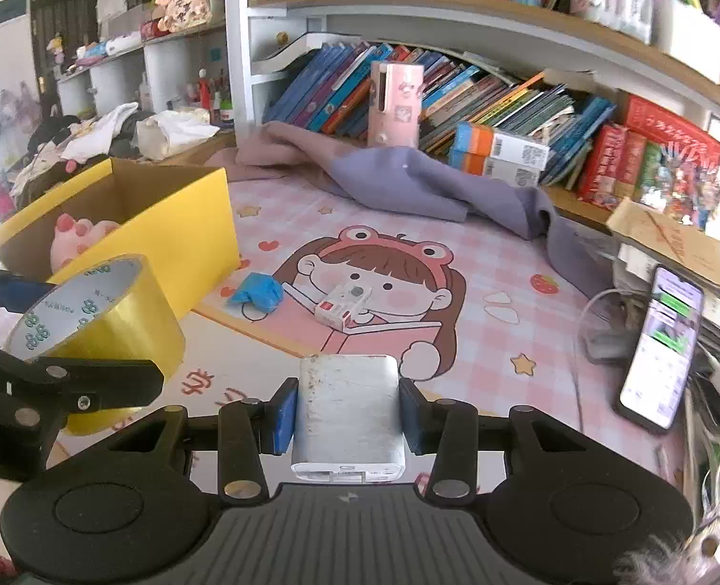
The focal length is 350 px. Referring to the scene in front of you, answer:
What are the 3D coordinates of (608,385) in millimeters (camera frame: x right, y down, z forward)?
(236, 85, 266)

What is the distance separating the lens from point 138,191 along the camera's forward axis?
37.6cm

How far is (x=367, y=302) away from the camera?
1.119 feet

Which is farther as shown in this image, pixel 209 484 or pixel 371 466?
pixel 209 484

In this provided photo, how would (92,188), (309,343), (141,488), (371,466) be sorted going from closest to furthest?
1. (141,488)
2. (371,466)
3. (309,343)
4. (92,188)

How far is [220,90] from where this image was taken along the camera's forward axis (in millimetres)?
795

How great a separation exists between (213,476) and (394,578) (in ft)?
0.695

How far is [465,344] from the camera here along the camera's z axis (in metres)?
0.306

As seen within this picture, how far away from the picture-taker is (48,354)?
86 millimetres

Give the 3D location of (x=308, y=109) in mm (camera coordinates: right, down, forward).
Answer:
(-98, -359, 626)

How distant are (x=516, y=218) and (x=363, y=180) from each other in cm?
21.3

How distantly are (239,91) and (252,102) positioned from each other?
0.034 meters

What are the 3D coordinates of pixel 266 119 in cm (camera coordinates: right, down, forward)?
(-19.6, -36.9, 67.1)

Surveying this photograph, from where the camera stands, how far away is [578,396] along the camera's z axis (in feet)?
0.848

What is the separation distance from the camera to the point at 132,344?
0.113 metres

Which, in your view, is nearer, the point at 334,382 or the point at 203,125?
the point at 334,382

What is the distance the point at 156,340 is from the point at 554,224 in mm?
444

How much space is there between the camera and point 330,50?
0.540m

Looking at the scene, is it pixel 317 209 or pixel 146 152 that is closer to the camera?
pixel 317 209

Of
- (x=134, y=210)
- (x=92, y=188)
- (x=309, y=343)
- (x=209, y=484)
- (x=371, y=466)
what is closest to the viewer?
(x=371, y=466)

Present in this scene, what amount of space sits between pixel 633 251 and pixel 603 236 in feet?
0.573

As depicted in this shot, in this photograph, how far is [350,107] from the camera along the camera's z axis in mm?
584

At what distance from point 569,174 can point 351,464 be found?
0.587 meters
